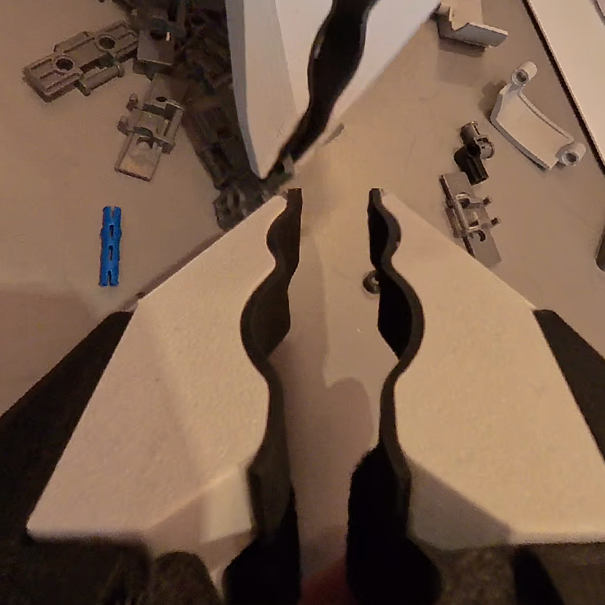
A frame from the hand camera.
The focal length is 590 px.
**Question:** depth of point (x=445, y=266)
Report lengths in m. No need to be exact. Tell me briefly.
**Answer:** 0.10 meters from the camera.

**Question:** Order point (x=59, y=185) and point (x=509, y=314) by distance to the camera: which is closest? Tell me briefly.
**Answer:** Looks like point (x=509, y=314).

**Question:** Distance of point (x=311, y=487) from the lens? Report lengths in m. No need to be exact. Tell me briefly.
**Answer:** 0.17 meters.

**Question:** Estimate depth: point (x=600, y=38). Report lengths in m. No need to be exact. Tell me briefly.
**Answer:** It's about 0.27 meters away.

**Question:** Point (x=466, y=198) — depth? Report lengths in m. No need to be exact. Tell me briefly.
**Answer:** 0.21 meters.

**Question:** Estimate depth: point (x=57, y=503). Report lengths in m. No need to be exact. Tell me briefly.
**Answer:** Depth: 0.07 meters.

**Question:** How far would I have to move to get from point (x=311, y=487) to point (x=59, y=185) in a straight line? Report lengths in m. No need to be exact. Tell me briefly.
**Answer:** Just about 0.12 meters.

